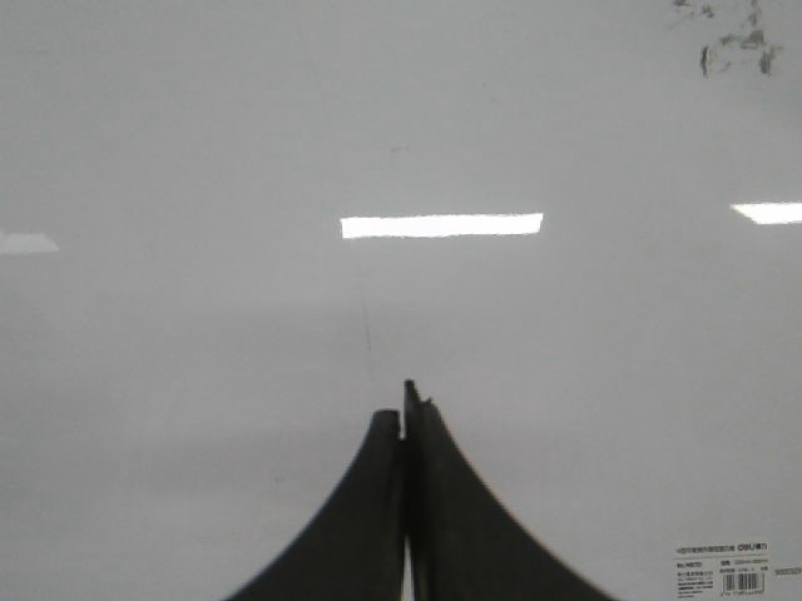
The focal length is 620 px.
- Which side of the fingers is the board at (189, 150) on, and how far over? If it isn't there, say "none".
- left by 11.0cm
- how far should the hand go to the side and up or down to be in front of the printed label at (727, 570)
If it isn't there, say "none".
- right by 16.8cm; down by 18.2cm
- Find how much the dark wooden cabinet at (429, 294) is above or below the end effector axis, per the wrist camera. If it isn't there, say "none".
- none
